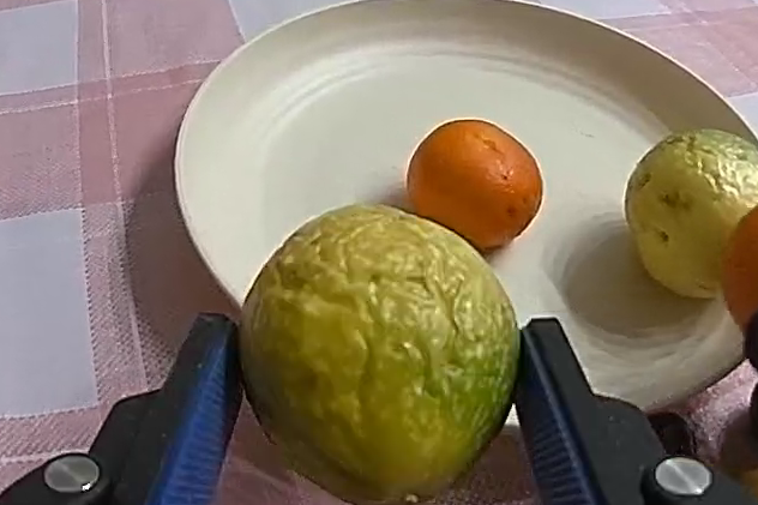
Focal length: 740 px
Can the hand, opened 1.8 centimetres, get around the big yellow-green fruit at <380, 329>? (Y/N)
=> N.
